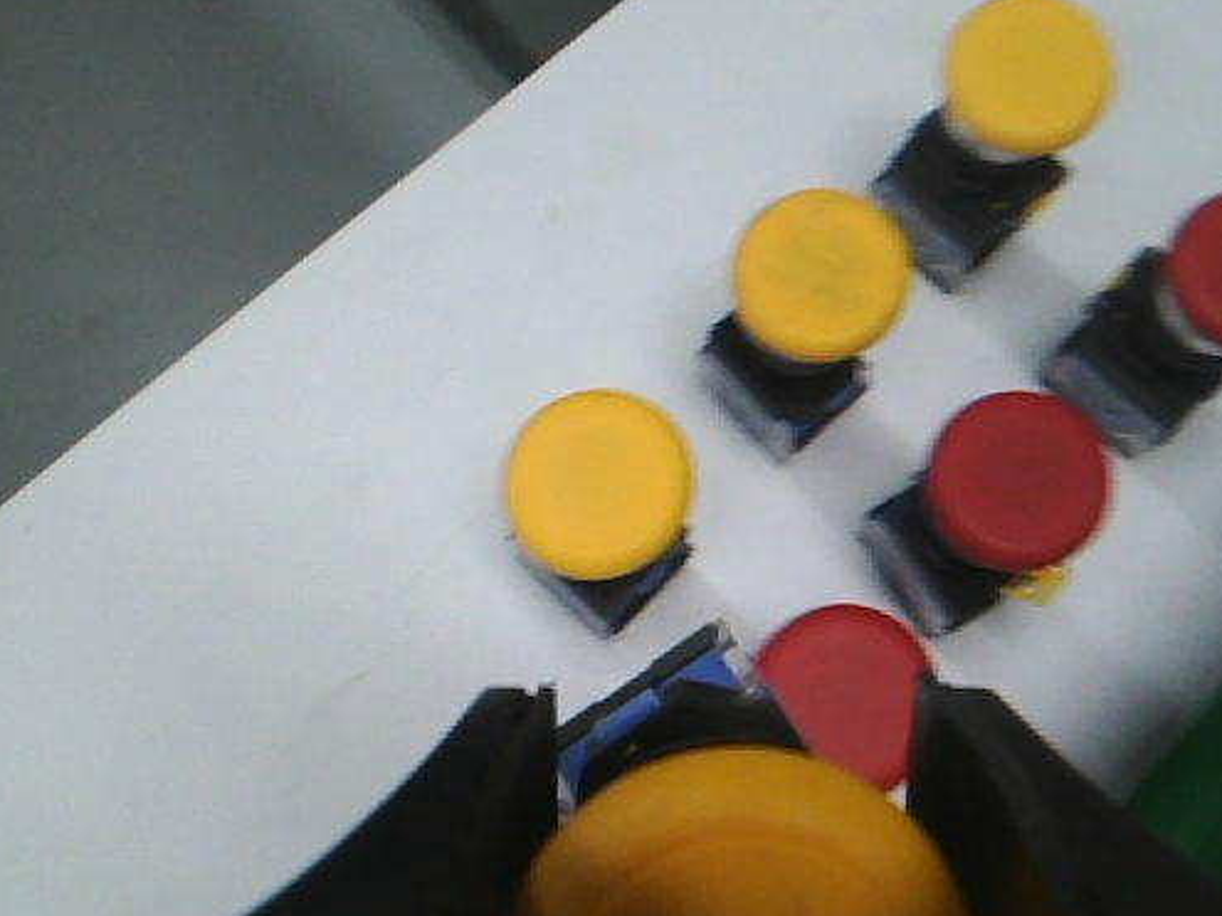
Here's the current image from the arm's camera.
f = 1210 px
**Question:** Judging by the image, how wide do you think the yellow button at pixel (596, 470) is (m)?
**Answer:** 0.036 m

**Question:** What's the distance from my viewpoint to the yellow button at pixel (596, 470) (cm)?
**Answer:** 23.7 cm or so.

